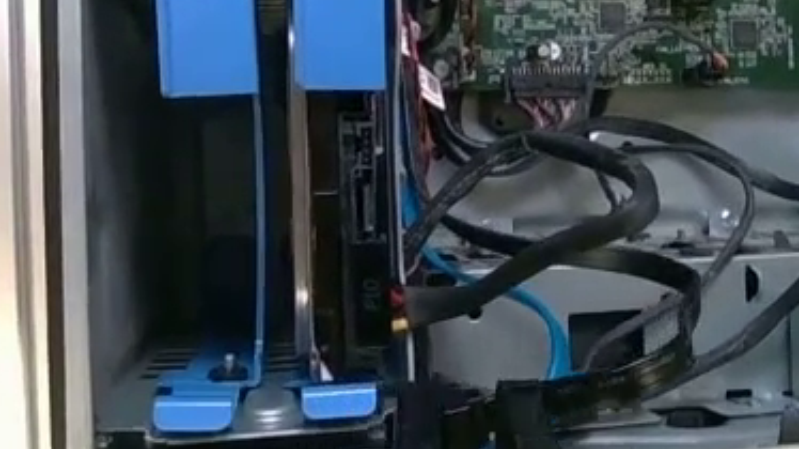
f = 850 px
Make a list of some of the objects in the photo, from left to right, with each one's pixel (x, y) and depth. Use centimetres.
- black cable: [456, 144]; 33.3 cm
- black cable: [652, 315]; 25.7 cm

